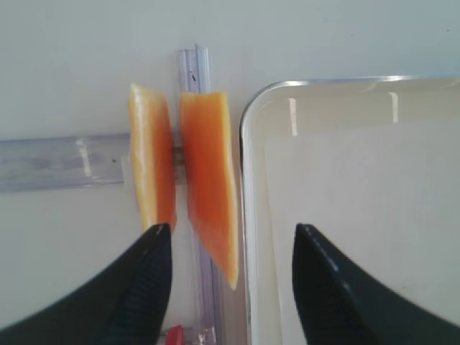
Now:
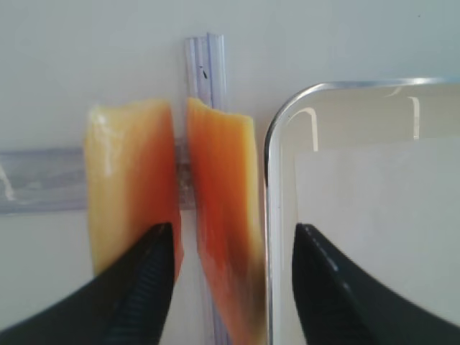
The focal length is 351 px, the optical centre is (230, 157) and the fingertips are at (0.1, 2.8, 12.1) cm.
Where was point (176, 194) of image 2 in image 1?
[172, 172]
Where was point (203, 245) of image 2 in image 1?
[193, 211]
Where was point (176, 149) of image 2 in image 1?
[172, 135]
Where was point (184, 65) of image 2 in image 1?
[177, 70]
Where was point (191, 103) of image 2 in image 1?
[184, 96]
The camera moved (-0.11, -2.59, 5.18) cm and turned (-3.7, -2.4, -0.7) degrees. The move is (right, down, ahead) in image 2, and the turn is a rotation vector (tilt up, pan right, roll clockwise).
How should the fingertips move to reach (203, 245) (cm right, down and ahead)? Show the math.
In image 1: (193, 211)
Lens distortion: small
Without the rotation = (193, 211) rotated by (3.7, 2.4, 0.7) degrees = (208, 187)
Disparity in y = 187 - 245 = -58 px
Pixels from centre = 187 - 157 = 30 px
Depth = (focal length * move down - pixels from centre * move ahead) / disparity = (351 * (-2.59) - 30 * 5.18) / (-58) = (-909.09 - 155.4) / (-58) = -1064.49 / (-58) = 18.4 cm
Right of the camera = (x - centre x) * depth / focal length = (203 - 230) * 18.4 / 351 = -1.4 cm
Down from the camera = (y - centre y) * depth / focal length = (245 - 157) * 18.4 / 351 = 4.6 cm
From the fingertips = (right, down, depth) - fingertips = (-1.4, 4.6, 18.4) - (0.1, 2.8, 12.1) = (-1.5, 1.8, 6.3) cm
Between the fingers? no
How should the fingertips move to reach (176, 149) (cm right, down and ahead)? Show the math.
In image 1: (172, 135)
Lens distortion: small
Without the rotation = (172, 135) rotated by (3.7, 2.4, 0.7) degrees = (187, 112)
Disparity in y = 112 - 149 = -37 px
Pixels from centre = 112 - 157 = -45 px
Depth = (focal length * move down - pixels from centre * move ahead) / disparity = (351 * (-2.59) - (-45) * 5.18) / (-37) = (-909.09 - (-233.1)) / (-37) = -675.99 / (-37) = 18.3 cm
Right of the camera = (x - centre x) * depth / focal length = (176 - 230) * 18.3 / 351 = -2.8 cm
Down from the camera = (y - centre y) * depth / focal length = (149 - 157) * 18.3 / 351 = -0.4 cm
From the fingertips = (right, down, depth) - fingertips = (-2.8, -0.4, 18.3) - (0.1, 2.8, 12.1) = (-2.9, -3.2, 6.2) cm
Between the fingers? no
